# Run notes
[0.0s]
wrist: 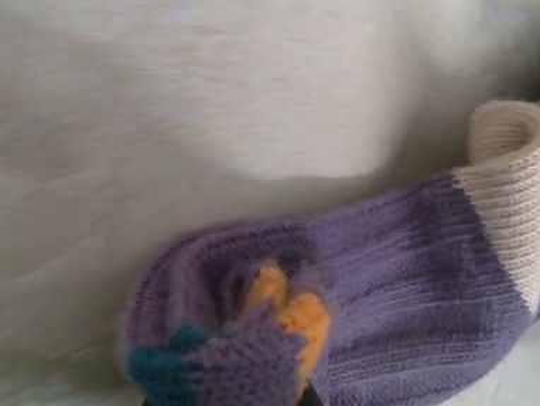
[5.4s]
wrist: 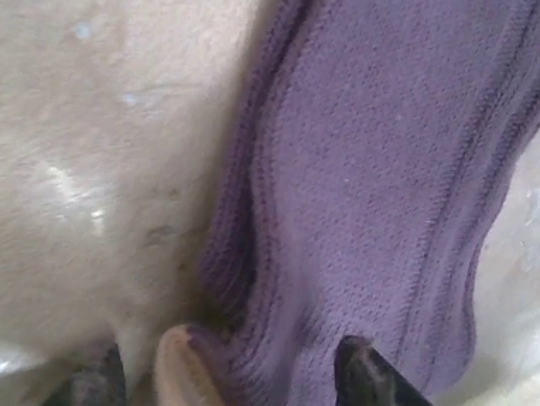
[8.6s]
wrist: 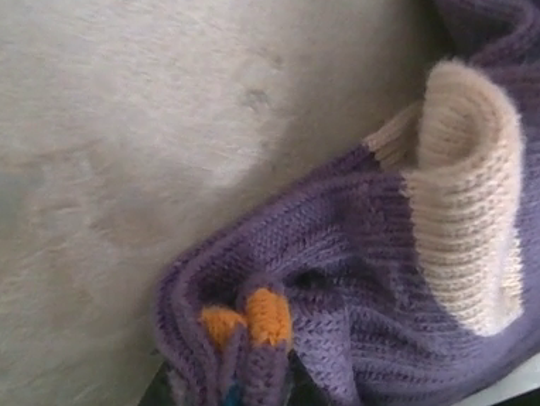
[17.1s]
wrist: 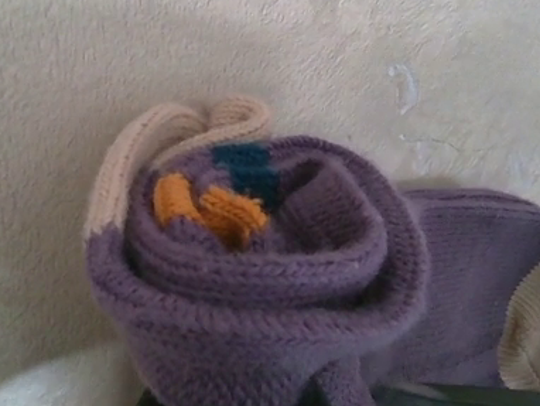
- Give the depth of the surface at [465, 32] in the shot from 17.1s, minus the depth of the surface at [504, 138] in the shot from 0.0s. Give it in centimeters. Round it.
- 3 cm
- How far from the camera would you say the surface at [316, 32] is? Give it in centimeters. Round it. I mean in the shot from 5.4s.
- 9 cm
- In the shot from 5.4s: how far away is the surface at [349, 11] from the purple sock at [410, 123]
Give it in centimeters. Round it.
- 3 cm
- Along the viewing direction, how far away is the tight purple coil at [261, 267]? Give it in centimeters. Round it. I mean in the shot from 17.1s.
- 7 cm
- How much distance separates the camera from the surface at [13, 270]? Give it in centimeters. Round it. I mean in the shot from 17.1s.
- 9 cm
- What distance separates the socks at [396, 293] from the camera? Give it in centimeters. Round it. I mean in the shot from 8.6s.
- 10 cm
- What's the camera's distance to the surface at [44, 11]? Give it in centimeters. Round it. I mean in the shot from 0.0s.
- 7 cm
